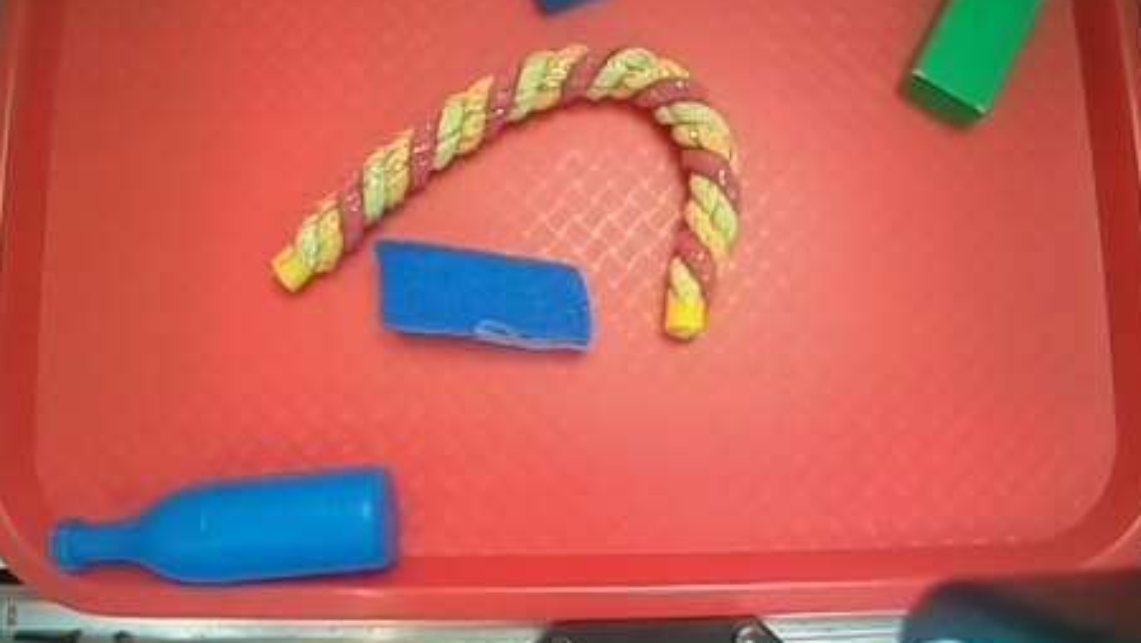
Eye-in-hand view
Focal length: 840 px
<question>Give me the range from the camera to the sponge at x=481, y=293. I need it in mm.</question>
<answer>265 millimetres.</answer>
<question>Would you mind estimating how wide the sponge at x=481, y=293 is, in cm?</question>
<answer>About 2.8 centimetres.</answer>
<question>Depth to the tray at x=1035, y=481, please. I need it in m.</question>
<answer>It's 0.282 metres away.</answer>
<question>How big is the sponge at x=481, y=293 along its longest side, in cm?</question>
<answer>Somewhere around 6.7 centimetres.</answer>
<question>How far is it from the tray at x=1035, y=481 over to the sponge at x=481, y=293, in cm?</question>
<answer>Looks like 19.8 centimetres.</answer>
